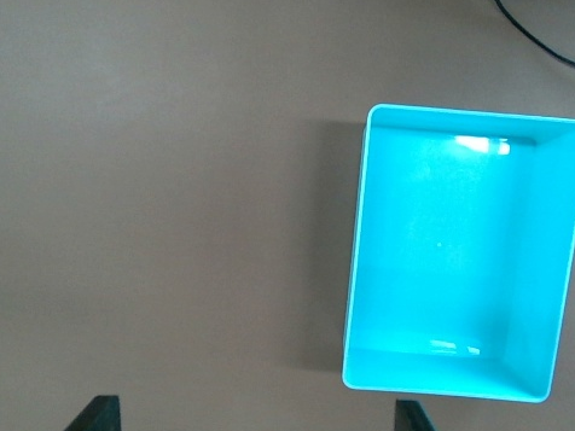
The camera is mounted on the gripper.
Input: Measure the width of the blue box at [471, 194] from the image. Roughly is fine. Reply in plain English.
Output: The blue box at [471, 194] has a width of 25 cm.
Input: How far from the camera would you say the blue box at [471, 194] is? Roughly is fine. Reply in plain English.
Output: In camera coordinates, the blue box at [471, 194] has a depth of 60 cm.
